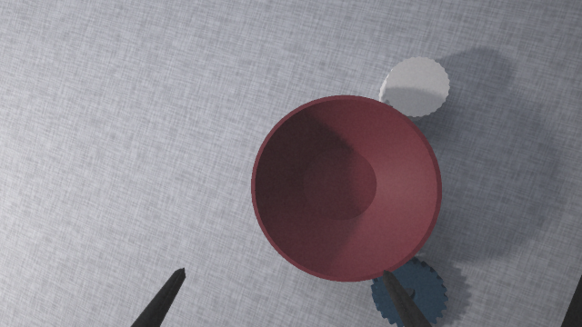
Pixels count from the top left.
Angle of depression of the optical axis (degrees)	81
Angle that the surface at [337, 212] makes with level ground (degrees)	0
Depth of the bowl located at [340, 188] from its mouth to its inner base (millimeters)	39
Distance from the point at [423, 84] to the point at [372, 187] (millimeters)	92
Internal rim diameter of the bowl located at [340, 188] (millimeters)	133
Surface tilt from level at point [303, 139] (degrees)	47
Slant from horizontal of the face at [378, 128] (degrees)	49
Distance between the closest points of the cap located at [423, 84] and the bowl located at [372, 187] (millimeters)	15
